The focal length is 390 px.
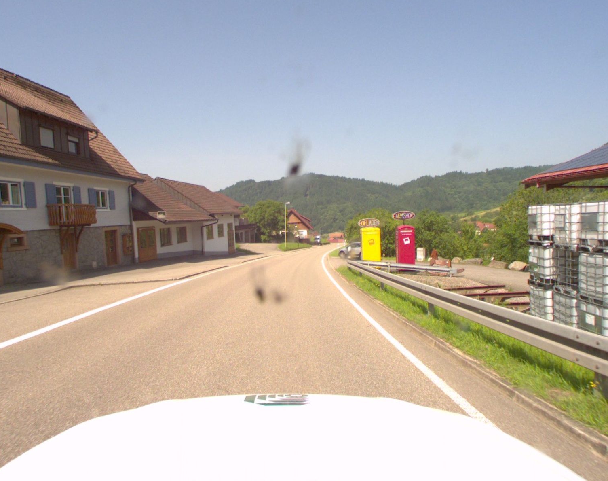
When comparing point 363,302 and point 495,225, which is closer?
point 363,302

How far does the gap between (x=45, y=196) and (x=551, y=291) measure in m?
21.7

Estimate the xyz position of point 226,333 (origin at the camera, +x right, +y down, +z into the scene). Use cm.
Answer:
(-138, 161, 669)

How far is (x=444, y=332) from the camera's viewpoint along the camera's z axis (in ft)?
20.9

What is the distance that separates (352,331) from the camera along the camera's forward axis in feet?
23.1

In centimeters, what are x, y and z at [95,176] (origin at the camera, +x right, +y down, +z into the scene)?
(-1248, -371, 2226)

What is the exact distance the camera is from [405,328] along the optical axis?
7.24 m

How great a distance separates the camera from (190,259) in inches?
1294

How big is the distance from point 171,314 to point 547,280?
10.1 m

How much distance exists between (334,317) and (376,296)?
2536 mm

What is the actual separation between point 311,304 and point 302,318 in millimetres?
1946

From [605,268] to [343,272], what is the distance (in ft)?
35.5

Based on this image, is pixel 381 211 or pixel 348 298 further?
pixel 381 211

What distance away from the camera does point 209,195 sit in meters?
48.5

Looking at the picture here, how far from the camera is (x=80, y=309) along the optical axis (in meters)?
9.31

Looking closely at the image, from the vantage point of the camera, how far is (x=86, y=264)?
22087mm

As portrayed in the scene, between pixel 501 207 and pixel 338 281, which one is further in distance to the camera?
pixel 501 207

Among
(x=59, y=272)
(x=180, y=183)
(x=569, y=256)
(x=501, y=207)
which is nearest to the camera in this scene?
(x=569, y=256)

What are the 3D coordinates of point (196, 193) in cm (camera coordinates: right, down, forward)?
(-1253, -525, 4378)

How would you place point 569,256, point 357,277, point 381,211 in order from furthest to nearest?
point 381,211 → point 357,277 → point 569,256

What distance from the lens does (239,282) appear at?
1601 centimetres

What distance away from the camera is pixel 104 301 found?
10826mm

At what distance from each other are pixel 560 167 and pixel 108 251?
2766cm
